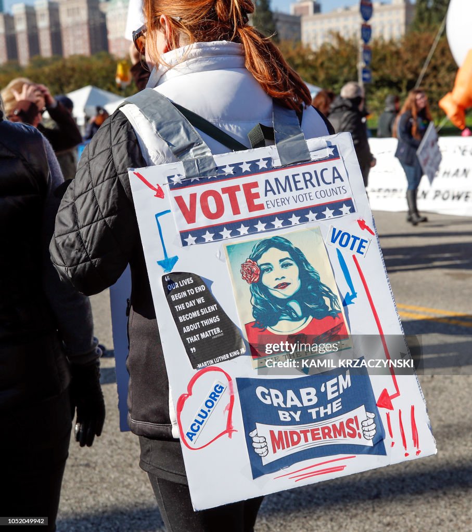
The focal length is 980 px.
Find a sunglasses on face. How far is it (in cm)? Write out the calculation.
Pixel: (142, 35)
Edges: (134, 43), (179, 16)
Apparent span = √((179 - 134)² + (43 - 16)²) = 52 px
True span ≈ 12.3 cm
Distance = focal length · true span / apparent span = 980 · 12.3 / 52 = 231.8 cm
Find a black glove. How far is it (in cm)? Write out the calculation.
Pixel: (87, 401)
Edges: (85, 364), (89, 446)
Apparent span = √((89 - 85)² + (446 - 364)²) = 82 px
True span ≈ 21.1 cm
Distance = focal length · true span / apparent span = 980 · 21.1 / 82 = 252.2 cm
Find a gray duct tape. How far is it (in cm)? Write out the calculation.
Pixel: (175, 132)
Edges: (140, 92), (212, 175)
Apparent span = √((212 - 140)² + (175 - 92)²) = 110 px
True span ≈ 23.2 cm
Distance = focal length · true span / apparent span = 980 · 23.2 / 110 = 206.7 cm
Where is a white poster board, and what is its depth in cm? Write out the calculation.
Pixel: (276, 322)
Edges: (233, 155), (318, 479)
Apparent span = √((318 - 233)² + (479 - 155)²) = 335 px
True span ≈ 70.9 cm
Distance = focal length · true span / apparent span = 980 · 70.9 / 335 = 207.4 cm
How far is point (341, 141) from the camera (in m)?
2.153
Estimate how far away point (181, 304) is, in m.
2.031
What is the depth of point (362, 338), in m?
2.090
